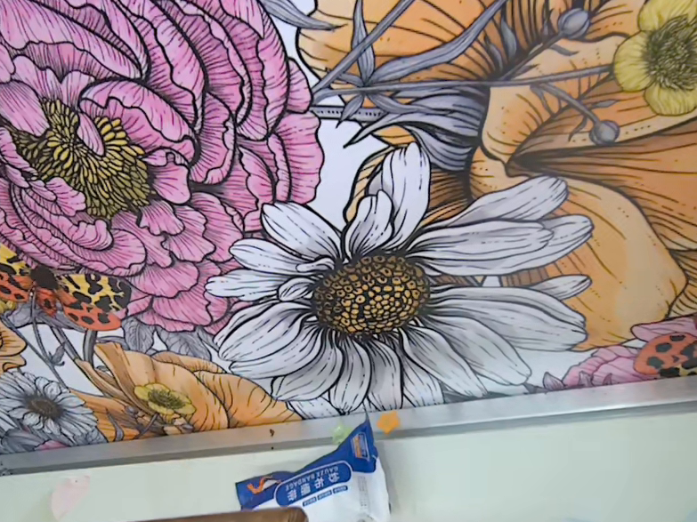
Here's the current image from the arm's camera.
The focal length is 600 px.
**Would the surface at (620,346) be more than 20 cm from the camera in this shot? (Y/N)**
Y

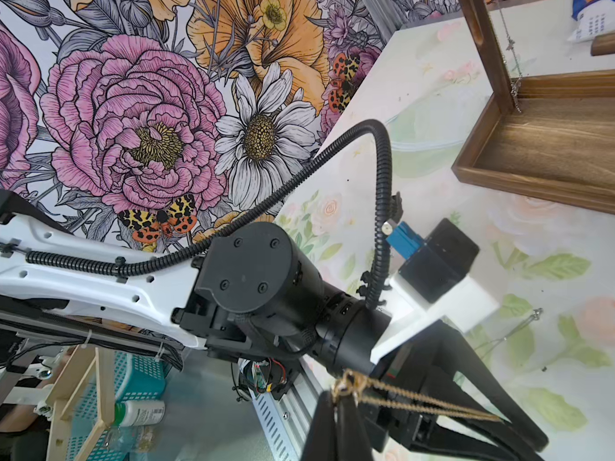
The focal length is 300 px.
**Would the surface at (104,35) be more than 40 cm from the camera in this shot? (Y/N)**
Y

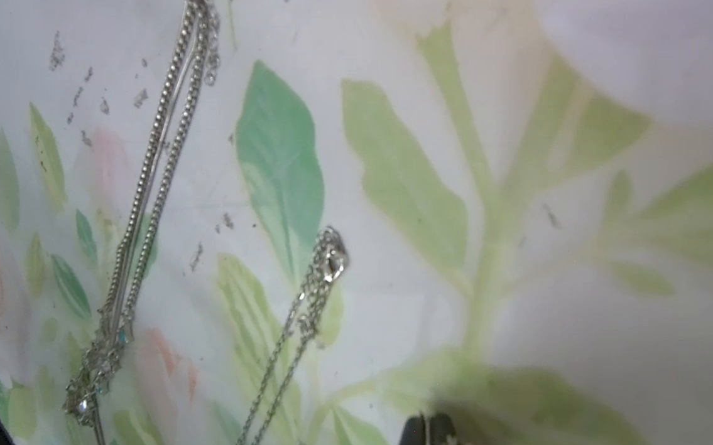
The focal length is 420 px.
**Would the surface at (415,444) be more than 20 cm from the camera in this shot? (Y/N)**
N

